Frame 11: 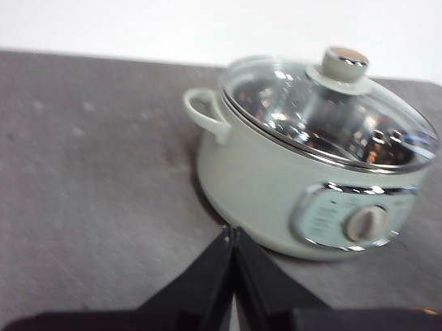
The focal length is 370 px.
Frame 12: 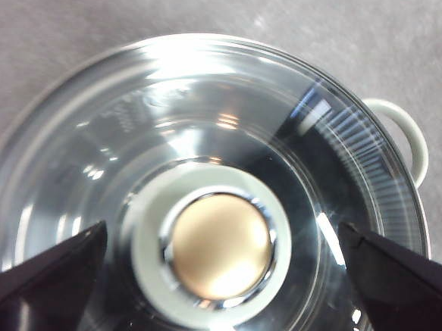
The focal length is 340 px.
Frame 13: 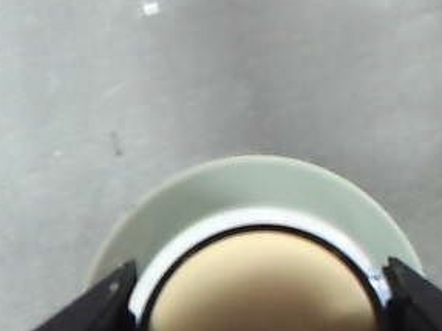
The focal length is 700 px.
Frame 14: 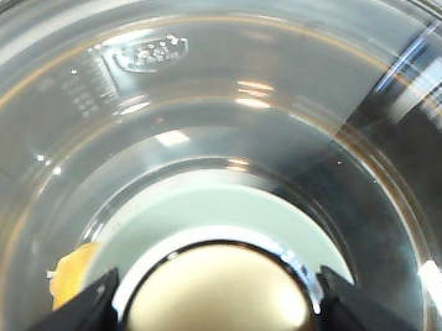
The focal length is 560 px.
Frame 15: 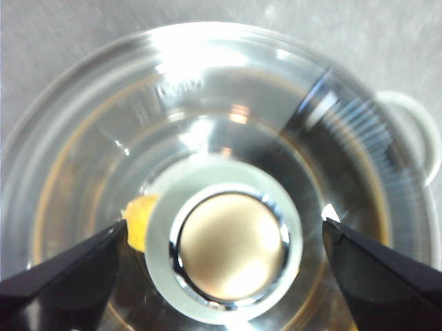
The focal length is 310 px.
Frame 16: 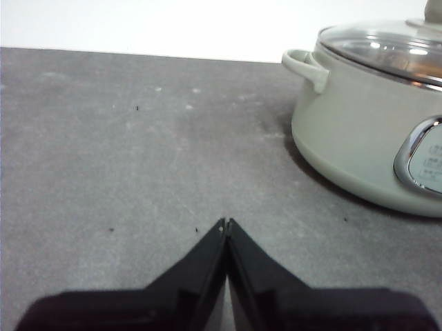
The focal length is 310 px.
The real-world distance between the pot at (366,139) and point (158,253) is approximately 21.2 cm.
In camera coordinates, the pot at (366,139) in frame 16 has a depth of 29.2 cm.
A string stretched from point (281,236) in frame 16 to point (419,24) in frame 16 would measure 25.9 cm.
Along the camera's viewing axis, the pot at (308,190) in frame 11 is 32.1 cm out.
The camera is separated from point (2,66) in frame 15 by 31.8 cm.
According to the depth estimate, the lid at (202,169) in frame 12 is 16.1 cm from the camera.
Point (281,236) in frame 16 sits 28.4 cm from the camera.
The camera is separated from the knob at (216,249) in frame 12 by 13.6 cm.
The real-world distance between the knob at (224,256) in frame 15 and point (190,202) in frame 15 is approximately 2.5 cm.
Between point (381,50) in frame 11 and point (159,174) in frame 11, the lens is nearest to point (159,174) in frame 11.
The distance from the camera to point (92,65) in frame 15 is 18.2 cm.
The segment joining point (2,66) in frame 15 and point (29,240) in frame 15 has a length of 23.6 cm.
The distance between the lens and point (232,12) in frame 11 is 73.4 cm.
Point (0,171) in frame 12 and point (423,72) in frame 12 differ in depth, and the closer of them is point (0,171) in frame 12.
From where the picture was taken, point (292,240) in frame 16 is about 28.2 cm away.
